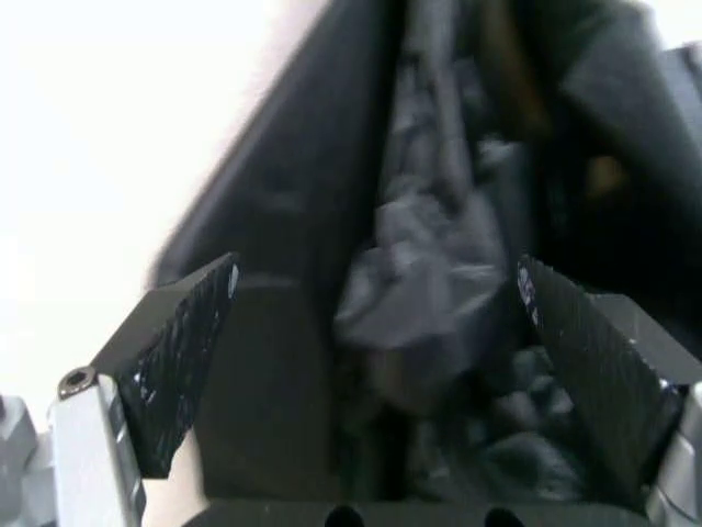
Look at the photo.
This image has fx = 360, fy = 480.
the surface at (313,327) compared to the surface at (100,111), nearer:
the surface at (100,111)
the surface at (613,372) observed depth:
85 mm
Euclidean the surface at (197,170)–the surface at (134,132):
29 mm
depth of the surface at (184,492):
243 mm
nearer to lens (the surface at (197,170) / the surface at (42,42)):
the surface at (42,42)
the surface at (134,132) depth from viewpoint:
155 mm
